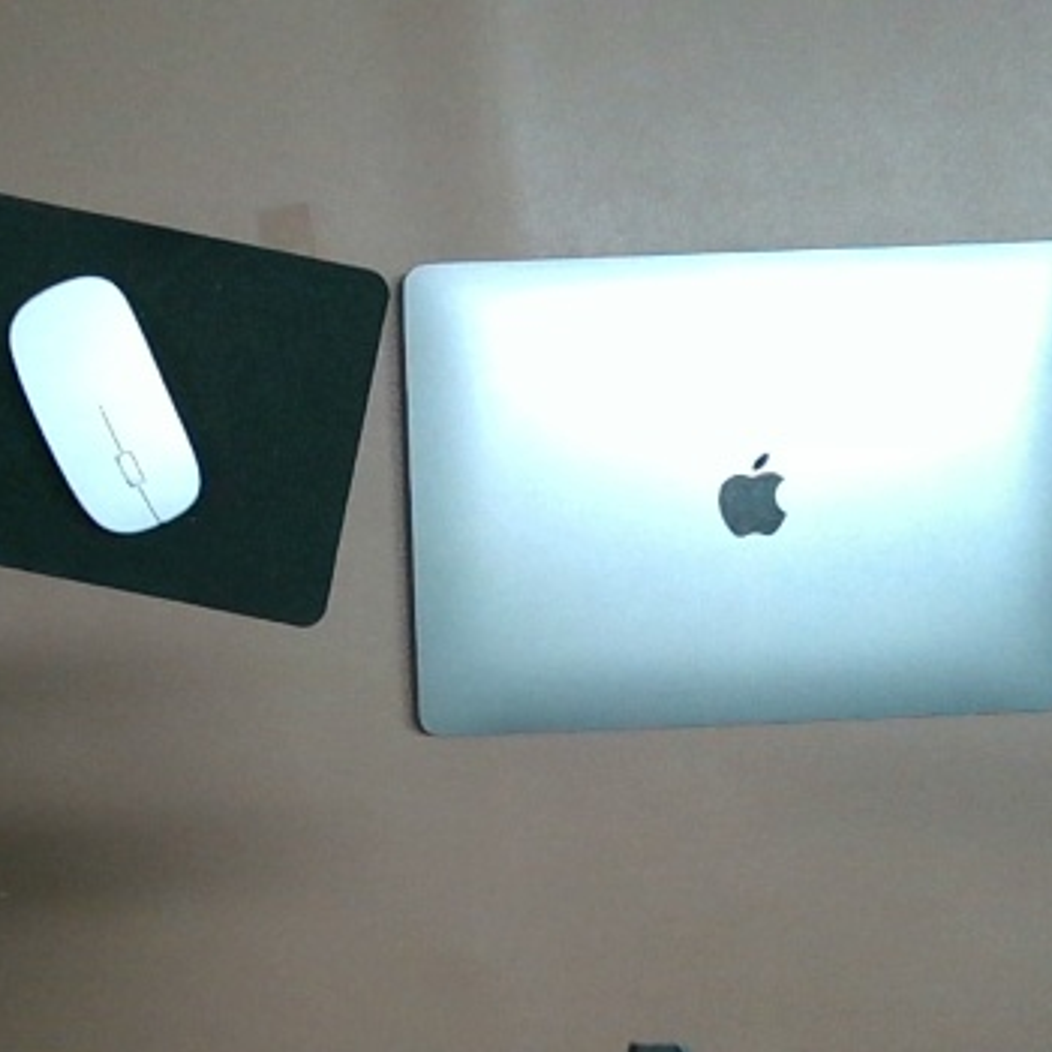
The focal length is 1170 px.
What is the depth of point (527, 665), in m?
0.536
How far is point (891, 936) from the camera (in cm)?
56.2
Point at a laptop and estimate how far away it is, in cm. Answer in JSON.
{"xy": [752, 485], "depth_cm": 52.3}
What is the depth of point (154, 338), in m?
0.517
